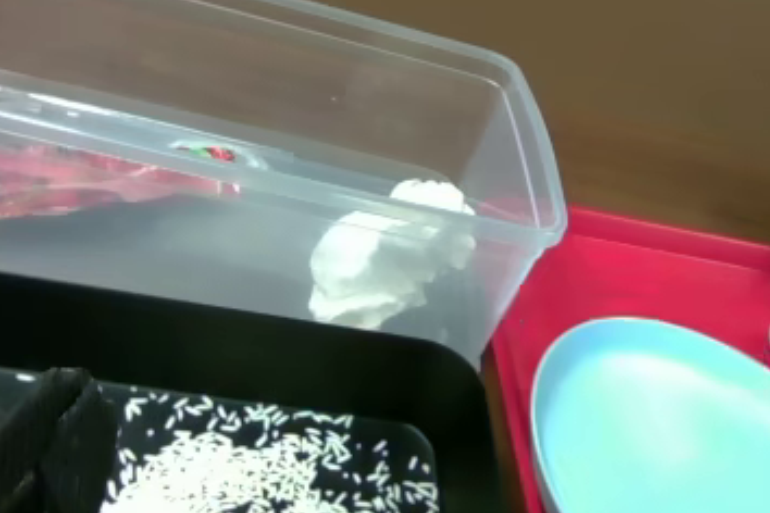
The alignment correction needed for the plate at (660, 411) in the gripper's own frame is 0.10 m right and 0.20 m down.
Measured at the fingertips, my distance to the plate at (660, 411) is 0.29 m.
